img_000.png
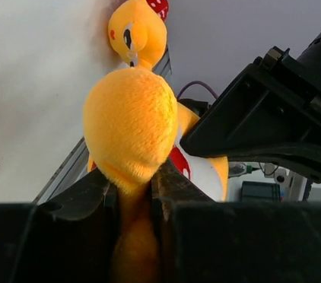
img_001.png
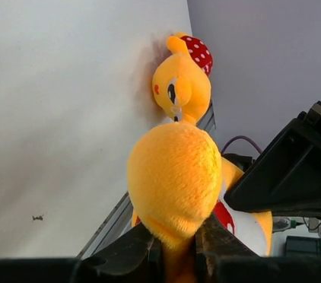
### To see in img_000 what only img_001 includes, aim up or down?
Up

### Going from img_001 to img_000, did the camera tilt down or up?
Down

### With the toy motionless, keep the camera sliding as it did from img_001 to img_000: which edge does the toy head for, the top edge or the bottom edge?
The top edge

